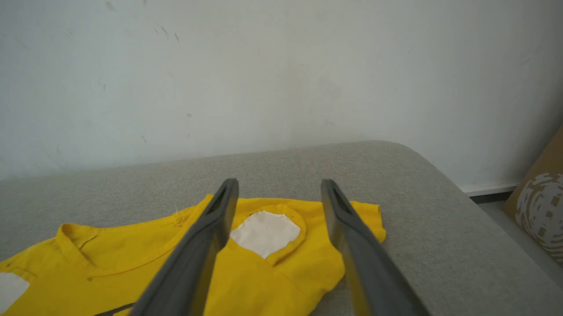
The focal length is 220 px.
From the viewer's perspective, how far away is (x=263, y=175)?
1.113 ft

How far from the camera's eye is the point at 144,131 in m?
0.496

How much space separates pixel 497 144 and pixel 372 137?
0.355 m

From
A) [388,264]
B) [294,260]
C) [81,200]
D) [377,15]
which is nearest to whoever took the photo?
[388,264]

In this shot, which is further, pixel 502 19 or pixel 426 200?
pixel 502 19

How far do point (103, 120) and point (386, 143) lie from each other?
1.985 feet

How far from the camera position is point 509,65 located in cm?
43.6

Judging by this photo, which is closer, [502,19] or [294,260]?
[294,260]

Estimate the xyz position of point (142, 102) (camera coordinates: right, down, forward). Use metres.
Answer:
(-0.289, -0.115, 0.457)

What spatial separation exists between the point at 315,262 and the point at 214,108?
1.252 feet

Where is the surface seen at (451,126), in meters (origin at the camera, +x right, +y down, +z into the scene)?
(0.420, -0.075, 0.517)

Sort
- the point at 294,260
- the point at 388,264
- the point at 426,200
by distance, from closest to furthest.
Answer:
1. the point at 388,264
2. the point at 294,260
3. the point at 426,200

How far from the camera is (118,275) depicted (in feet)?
0.670

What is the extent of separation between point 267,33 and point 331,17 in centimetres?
11.7

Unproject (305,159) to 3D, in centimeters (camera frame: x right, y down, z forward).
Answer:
(4.5, 0.4, 37.6)

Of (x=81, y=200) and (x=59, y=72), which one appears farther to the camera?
(x=59, y=72)

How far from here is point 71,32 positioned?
376mm

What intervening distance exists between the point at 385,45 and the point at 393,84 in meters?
0.085

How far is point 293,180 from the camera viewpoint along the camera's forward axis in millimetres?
322

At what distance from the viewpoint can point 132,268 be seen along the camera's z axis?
209 mm

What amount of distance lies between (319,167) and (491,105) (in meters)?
0.476

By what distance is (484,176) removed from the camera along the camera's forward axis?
611mm

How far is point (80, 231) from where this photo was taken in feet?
0.829
